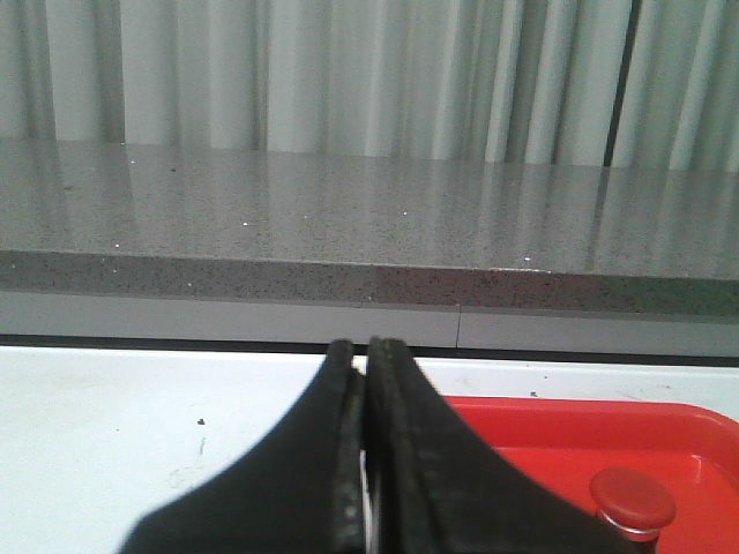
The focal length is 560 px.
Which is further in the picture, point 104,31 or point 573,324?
point 104,31

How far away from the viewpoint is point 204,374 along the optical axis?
0.511m

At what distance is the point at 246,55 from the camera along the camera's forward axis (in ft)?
3.514

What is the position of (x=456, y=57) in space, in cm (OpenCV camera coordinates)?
(15.4, -34.7, 101.5)

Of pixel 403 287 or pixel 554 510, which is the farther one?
pixel 403 287

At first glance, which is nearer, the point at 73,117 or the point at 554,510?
the point at 554,510

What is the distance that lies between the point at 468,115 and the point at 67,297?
2.550 feet

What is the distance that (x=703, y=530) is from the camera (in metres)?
0.354

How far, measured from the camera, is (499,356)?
57.0 cm

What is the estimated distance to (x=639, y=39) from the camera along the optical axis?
107.2 cm

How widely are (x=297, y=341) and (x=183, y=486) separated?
0.669 ft

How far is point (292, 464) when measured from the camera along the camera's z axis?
0.237ft

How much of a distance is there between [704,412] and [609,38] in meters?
0.831

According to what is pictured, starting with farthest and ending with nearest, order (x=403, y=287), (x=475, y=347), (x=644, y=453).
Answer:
(x=475, y=347)
(x=403, y=287)
(x=644, y=453)

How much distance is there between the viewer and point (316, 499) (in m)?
0.064

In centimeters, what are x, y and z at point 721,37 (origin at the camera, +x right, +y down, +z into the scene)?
(66.7, -40.7, 108.4)

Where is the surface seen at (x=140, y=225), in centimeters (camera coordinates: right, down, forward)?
(-24.5, -2.7, 60.6)

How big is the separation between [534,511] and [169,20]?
114.8 cm

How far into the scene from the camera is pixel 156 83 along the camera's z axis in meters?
1.062

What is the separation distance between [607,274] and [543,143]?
0.598 meters

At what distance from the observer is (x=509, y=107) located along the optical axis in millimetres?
1026

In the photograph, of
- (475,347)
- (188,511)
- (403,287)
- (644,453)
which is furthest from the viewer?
(475,347)

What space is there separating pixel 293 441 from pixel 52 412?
1.470 feet
